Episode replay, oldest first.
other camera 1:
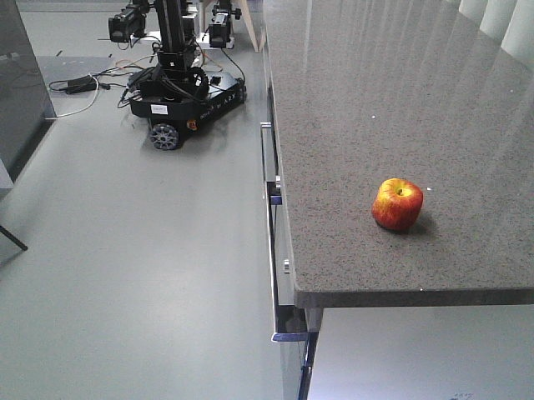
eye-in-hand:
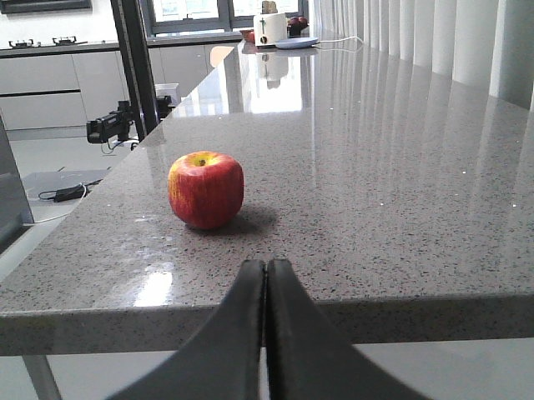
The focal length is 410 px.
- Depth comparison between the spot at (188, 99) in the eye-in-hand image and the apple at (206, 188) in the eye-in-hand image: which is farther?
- The spot at (188, 99) in the eye-in-hand image
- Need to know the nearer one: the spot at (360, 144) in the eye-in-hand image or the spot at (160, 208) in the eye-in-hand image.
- The spot at (160, 208) in the eye-in-hand image
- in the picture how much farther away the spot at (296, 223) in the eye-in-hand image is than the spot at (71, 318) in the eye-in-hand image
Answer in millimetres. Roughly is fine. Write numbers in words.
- One hundred one millimetres
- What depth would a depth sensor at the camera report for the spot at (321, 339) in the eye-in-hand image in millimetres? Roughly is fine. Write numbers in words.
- Seventy-five millimetres
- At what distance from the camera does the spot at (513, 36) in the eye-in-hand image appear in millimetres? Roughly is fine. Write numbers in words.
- Seven hundred fifty-five millimetres
